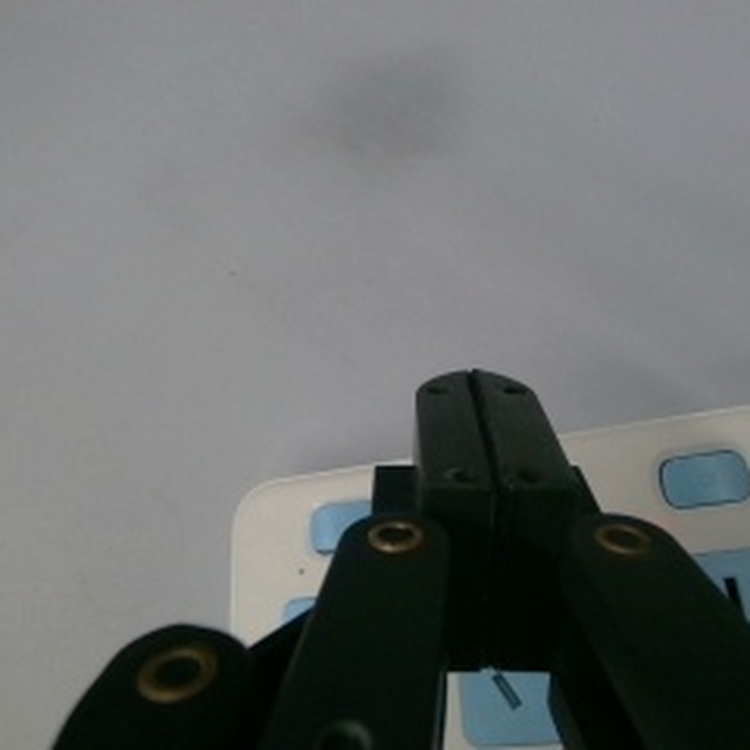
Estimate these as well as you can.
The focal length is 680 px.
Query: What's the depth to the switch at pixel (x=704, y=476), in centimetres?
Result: 14.9 centimetres
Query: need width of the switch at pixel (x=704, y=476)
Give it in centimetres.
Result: 1.1 centimetres
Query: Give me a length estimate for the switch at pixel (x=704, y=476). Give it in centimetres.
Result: 1.9 centimetres
